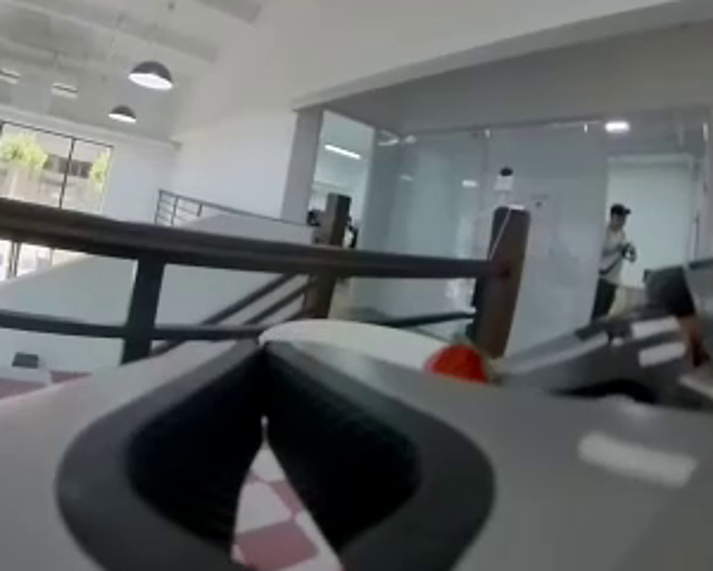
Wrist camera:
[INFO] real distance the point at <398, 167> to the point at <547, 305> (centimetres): 244
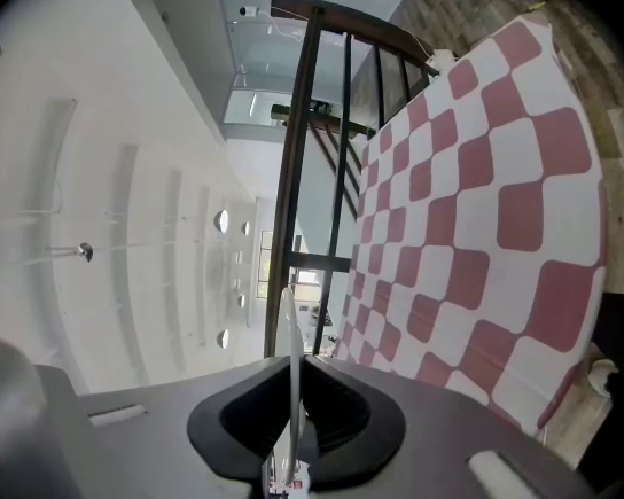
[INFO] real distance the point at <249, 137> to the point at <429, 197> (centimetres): 344
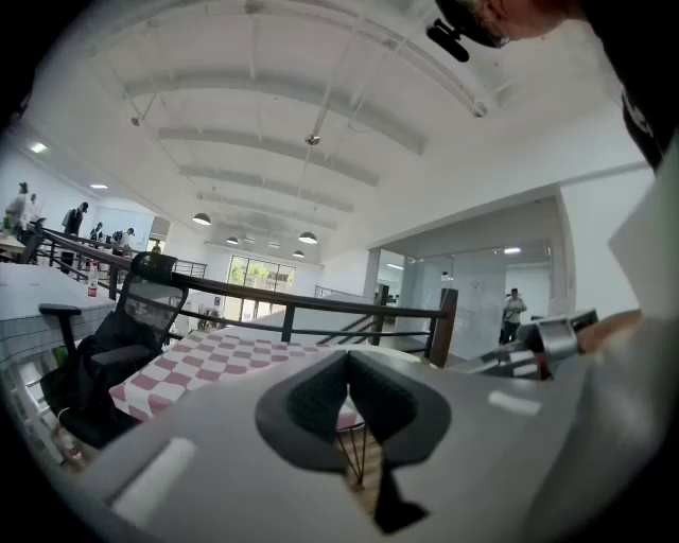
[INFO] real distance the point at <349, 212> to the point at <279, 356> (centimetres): 443
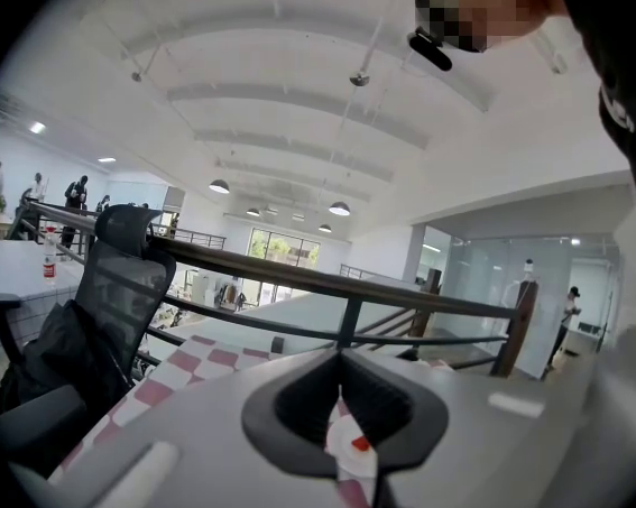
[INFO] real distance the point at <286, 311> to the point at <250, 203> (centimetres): 490
